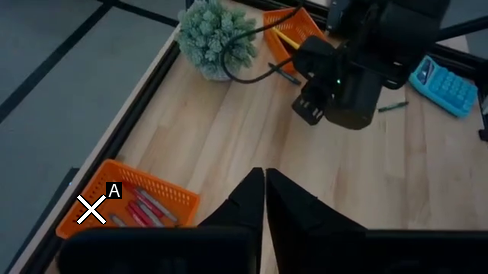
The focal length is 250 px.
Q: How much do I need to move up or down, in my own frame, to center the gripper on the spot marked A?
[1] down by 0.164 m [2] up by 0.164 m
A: 1
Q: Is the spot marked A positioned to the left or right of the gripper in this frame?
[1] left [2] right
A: 1
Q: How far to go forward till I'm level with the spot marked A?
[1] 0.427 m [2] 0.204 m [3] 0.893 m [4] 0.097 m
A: 2
